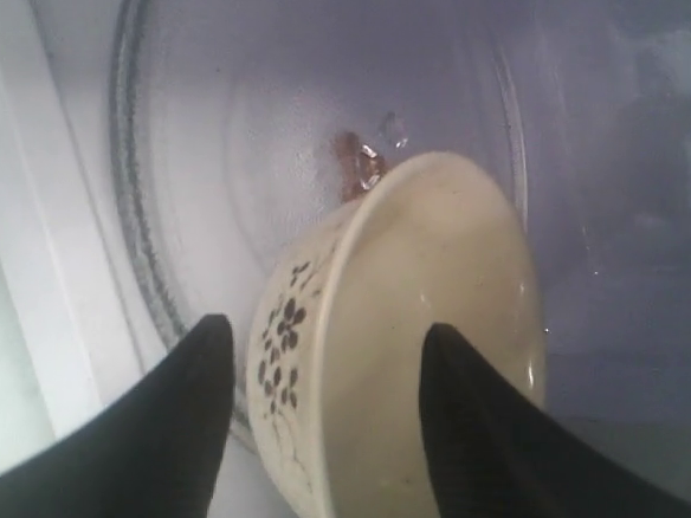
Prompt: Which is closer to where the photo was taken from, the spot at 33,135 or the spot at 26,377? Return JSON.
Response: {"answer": "spot at 33,135"}

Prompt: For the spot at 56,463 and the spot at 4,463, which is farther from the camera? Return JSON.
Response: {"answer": "spot at 4,463"}

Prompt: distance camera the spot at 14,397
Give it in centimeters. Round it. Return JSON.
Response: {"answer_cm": 17}

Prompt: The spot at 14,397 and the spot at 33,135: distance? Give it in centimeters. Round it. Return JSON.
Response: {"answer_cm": 8}

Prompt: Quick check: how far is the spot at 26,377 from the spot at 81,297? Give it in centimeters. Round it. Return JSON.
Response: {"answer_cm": 4}

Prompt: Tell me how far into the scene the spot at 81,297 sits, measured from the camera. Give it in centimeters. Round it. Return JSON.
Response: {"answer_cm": 16}

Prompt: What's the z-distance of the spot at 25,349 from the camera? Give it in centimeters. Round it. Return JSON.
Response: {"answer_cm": 18}

